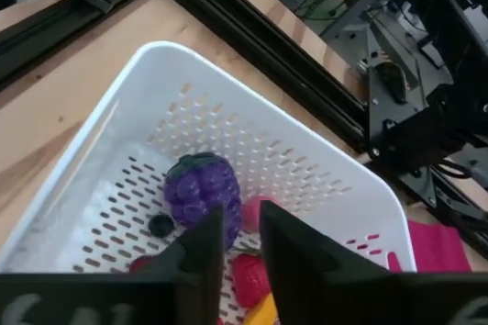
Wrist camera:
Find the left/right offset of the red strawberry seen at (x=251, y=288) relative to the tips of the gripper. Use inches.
0.5 in to the right or so.

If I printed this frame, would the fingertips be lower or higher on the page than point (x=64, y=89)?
In the frame, the fingertips appear lower than point (x=64, y=89).

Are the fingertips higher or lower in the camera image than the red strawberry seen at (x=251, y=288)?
In the camera image, the fingertips appear higher than the red strawberry seen at (x=251, y=288).

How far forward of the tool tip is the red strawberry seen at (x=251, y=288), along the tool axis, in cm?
Estimated 5.0 cm.

